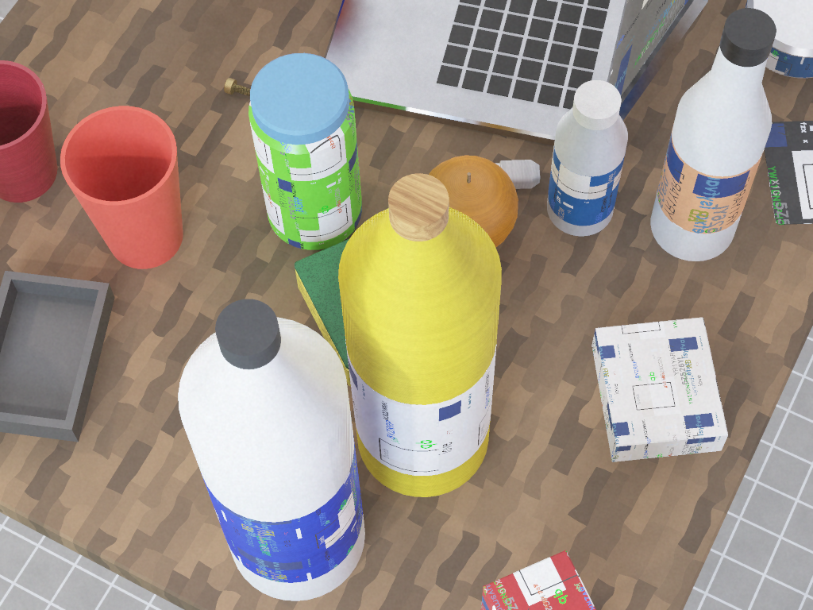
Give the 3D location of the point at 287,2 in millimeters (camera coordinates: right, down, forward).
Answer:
(-91, -233, 1224)

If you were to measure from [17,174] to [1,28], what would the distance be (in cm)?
16.9

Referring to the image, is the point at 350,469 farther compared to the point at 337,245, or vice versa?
the point at 337,245

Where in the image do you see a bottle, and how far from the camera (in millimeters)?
[587,160], 1041 millimeters

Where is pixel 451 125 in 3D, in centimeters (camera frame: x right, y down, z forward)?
(3.3, -13.2, 116.9)

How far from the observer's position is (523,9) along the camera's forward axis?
120.1cm

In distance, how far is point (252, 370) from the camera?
76.3 centimetres

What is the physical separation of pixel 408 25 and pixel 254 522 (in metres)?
0.468

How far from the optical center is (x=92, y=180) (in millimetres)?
1086

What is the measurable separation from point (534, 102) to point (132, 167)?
0.296 m

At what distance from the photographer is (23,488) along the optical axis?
41.33 inches

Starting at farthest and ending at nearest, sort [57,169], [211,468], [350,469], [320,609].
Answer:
[57,169] > [320,609] > [350,469] > [211,468]

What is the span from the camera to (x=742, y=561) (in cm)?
183.2

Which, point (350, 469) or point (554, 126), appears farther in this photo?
point (554, 126)

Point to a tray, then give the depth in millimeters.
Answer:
(49, 352), 1091 millimeters

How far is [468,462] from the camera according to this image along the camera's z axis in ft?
3.335

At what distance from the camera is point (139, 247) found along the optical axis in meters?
1.086

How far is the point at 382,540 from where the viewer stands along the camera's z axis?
1030 mm

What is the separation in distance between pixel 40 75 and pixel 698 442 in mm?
559
